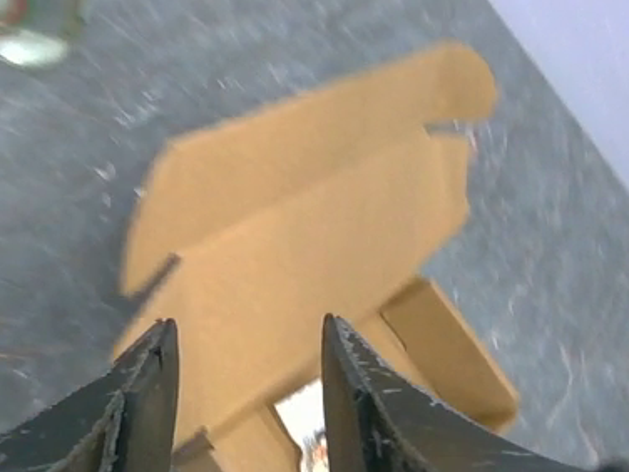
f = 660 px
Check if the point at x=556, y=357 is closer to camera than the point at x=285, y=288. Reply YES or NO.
NO
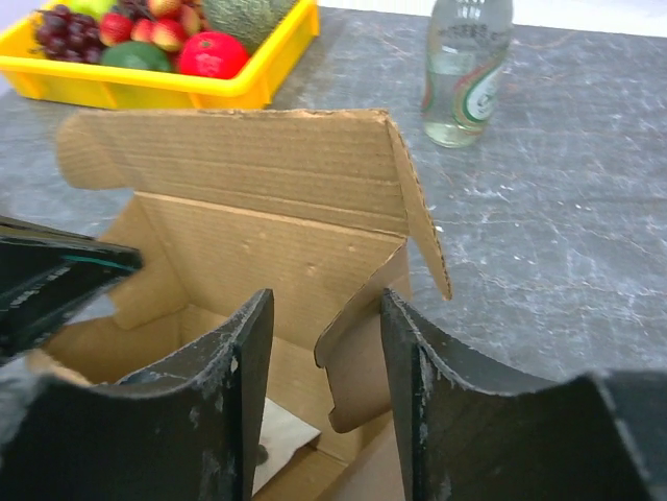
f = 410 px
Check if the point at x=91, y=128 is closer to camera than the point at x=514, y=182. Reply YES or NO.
YES
